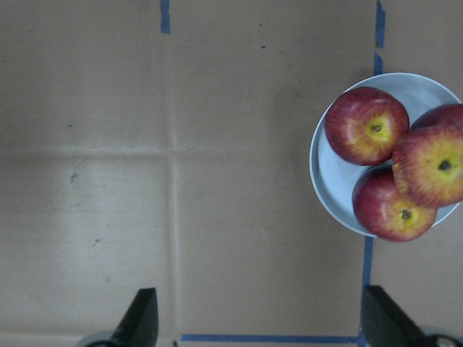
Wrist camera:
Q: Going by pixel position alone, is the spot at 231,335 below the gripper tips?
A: Yes.
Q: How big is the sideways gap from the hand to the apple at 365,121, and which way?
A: Right: 10.9 cm.
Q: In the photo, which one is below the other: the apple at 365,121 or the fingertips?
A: The fingertips.
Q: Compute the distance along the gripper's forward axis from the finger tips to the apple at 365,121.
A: 15.8 cm.
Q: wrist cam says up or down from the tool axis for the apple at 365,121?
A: Up.
